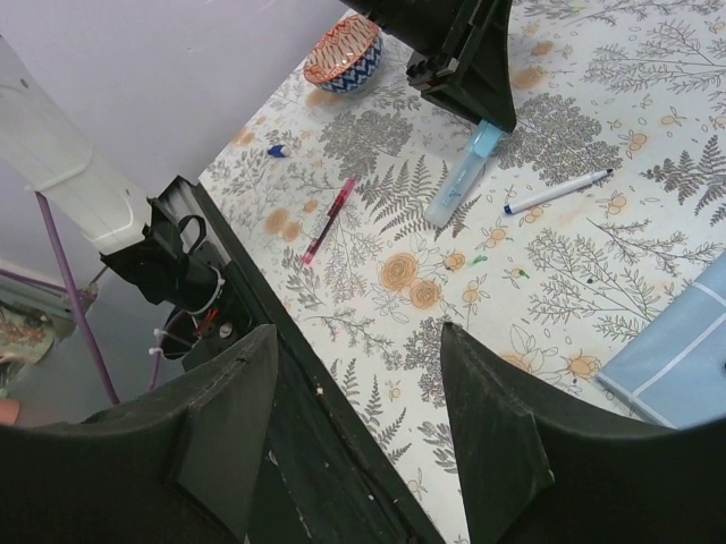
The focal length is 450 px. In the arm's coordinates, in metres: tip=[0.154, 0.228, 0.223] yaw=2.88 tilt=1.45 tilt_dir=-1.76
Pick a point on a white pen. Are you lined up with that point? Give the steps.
White pen: at (575, 184)
Going straight down, the gripper lands at: (528, 445)
Gap right in the image ≈ 0.078 m
Gap up in the image ≈ 0.194 m
Image right, in the arm's axes = (cos(yaw), sin(yaw)) = (cos(2.88), sin(2.88)) = (-0.966, 0.259)
Image up, in the arm's axes = (-sin(yaw), cos(yaw)) = (-0.259, -0.966)
Move = gap right × image right + gap up × image up = 0.078 × (-0.966, 0.259) + 0.194 × (-0.259, -0.966) = (-0.126, -0.167) m
New position = tip + move = (0.154, 0.228) + (-0.126, -0.167) = (0.028, 0.061) m
Distance to move = √((-0.126)² + (-0.167)²) = 0.209 m
Lined up (within 0.02 m)? 0.209 ≥ 0.02, so no
